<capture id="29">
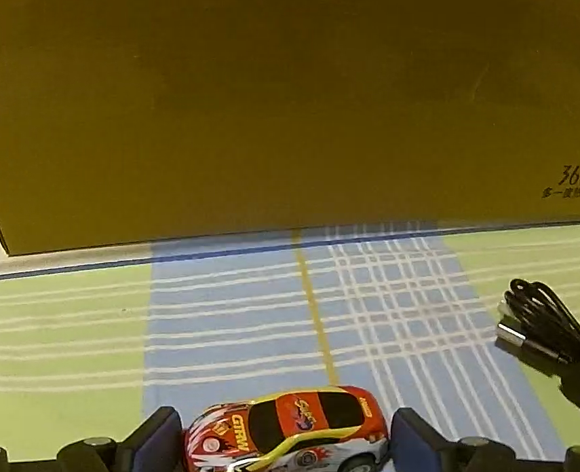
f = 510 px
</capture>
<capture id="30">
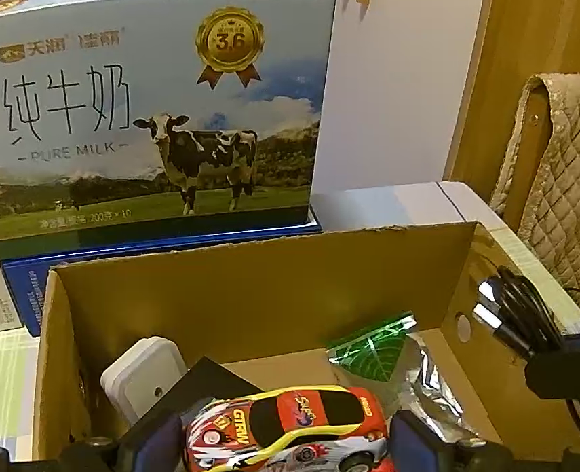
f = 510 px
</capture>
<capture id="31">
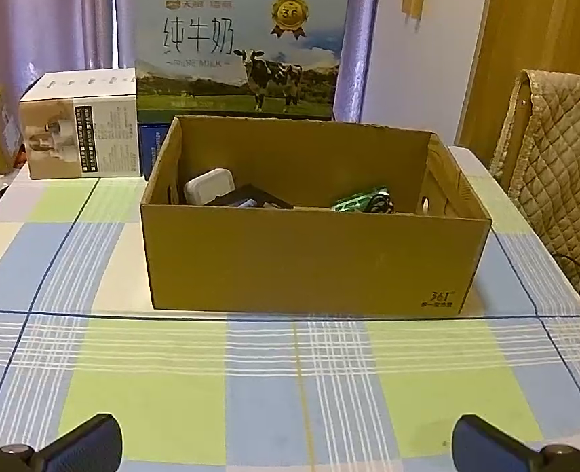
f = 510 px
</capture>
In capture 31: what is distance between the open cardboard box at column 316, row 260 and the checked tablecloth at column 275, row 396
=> 134 mm
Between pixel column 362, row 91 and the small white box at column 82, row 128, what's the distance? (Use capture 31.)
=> 1192 mm
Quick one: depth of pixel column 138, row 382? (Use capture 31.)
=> 436 mm
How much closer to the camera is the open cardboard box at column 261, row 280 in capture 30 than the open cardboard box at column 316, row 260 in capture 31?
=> 111 mm
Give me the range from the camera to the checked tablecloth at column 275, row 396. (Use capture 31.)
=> 438 mm
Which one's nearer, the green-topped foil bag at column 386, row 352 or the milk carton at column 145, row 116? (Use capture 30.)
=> The milk carton
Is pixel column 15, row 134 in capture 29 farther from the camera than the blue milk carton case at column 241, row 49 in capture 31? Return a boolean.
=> False
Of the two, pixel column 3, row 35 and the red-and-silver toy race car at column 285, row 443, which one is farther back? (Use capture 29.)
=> Pixel column 3, row 35
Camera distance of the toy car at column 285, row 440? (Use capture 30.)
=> 132 mm
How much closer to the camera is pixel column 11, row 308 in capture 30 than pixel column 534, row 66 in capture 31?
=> 422 mm
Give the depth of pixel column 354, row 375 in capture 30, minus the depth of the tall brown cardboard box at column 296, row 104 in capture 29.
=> 198 mm
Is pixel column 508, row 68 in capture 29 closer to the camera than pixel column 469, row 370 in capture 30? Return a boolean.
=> True
